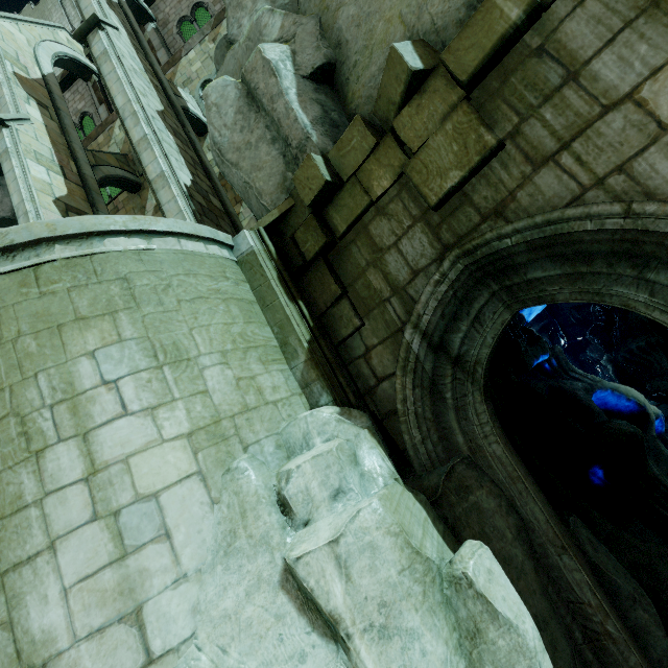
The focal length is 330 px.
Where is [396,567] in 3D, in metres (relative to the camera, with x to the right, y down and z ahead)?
(0.51, 1.93, 2.77)

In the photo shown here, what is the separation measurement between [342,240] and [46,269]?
364 centimetres

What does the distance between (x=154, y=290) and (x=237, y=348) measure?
1.16 meters

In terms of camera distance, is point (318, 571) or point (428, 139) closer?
point (318, 571)

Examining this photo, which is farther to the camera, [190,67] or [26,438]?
[190,67]

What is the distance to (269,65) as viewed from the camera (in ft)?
17.5

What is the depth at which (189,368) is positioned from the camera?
12.0 ft

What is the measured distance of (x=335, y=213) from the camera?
504 cm

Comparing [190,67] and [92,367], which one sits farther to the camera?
[190,67]

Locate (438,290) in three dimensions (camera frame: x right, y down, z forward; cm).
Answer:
(133, -55, 424)

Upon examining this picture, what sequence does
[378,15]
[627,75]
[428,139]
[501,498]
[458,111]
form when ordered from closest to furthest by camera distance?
1. [627,75]
2. [458,111]
3. [428,139]
4. [501,498]
5. [378,15]

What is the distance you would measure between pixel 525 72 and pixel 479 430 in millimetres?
4238

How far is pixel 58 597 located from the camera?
2621 mm

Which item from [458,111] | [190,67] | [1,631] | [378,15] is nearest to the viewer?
[1,631]

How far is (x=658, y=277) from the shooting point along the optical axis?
10.6 feet

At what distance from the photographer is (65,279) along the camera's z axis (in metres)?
3.57

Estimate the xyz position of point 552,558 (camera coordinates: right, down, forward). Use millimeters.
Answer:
(2782, 2862, 4250)

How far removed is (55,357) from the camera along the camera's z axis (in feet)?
10.7

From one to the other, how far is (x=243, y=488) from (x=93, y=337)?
2161 mm

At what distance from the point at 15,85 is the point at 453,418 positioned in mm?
17568

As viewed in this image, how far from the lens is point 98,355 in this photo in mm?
3350

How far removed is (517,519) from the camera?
430 cm

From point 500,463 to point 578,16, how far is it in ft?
16.4
